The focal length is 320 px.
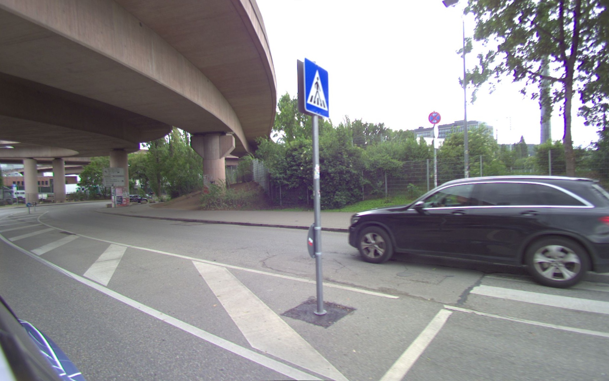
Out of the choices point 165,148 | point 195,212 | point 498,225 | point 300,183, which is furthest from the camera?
point 165,148

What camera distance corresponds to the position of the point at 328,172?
1822 cm

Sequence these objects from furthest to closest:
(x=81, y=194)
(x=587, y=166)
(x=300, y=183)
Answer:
(x=81, y=194) > (x=300, y=183) > (x=587, y=166)

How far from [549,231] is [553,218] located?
0.19m

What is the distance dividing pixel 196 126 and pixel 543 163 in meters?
22.0

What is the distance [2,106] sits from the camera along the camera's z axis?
17911mm

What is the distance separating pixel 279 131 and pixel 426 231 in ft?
175

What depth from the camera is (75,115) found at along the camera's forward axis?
23850mm

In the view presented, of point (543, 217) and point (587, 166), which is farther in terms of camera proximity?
point (587, 166)

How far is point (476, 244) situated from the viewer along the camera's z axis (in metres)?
5.13

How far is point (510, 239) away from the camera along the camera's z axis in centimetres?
490

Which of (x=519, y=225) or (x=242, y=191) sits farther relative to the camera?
(x=242, y=191)

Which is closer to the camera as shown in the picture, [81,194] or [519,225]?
[519,225]

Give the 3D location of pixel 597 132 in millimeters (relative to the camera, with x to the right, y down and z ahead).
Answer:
(13167, -2444, 14007)

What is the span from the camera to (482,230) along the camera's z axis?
5.14 m

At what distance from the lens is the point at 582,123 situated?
1442 centimetres

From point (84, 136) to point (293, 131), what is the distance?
4397 centimetres

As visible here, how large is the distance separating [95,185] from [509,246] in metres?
83.8

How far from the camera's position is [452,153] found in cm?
1706

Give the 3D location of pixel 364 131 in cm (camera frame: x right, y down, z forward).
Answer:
(1473, -1277, 7179)

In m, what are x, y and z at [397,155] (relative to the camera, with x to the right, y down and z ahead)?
(5.73, -1.93, 18.62)

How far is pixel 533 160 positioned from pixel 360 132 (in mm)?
54721

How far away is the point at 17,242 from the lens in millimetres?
11058
